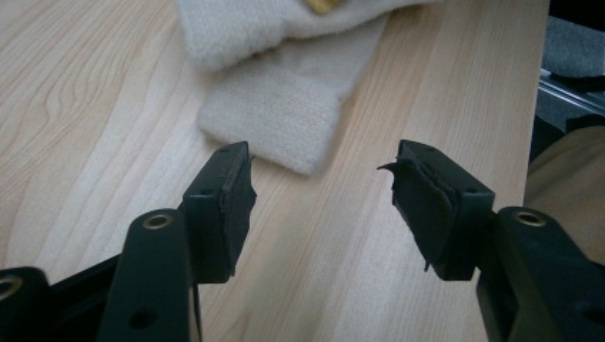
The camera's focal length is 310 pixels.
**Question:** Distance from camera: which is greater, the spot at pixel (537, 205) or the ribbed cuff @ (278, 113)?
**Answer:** The spot at pixel (537, 205).

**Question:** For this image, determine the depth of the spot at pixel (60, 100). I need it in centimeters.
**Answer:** Approximately 18.3 centimeters.

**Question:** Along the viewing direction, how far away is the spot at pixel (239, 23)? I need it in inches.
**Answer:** Close to 6.4 inches.

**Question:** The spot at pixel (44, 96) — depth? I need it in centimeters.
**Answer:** 18.3 centimeters or so.

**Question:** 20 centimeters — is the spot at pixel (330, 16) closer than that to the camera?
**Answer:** Yes

